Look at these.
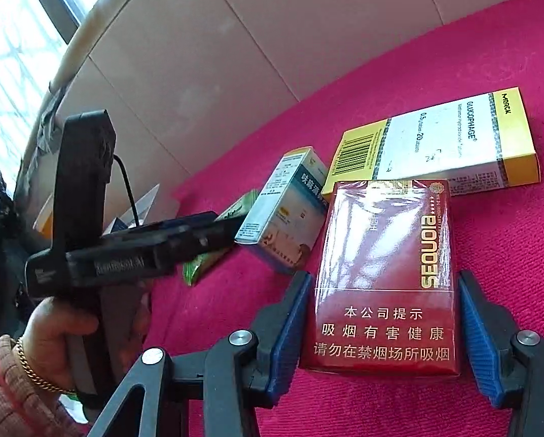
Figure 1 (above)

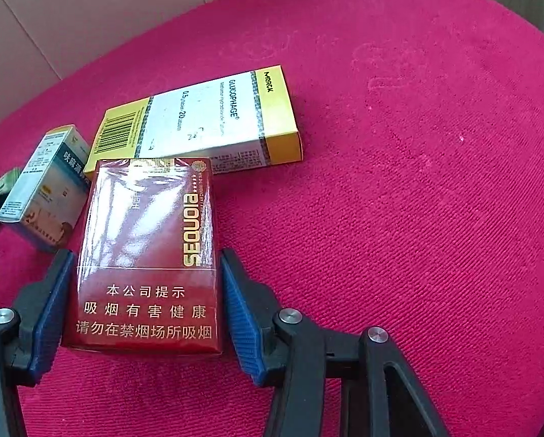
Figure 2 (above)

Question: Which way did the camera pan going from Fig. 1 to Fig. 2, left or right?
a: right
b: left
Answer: a

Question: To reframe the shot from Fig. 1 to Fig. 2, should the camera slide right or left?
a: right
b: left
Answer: a

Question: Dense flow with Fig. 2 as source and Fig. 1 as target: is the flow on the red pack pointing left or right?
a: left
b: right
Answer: b

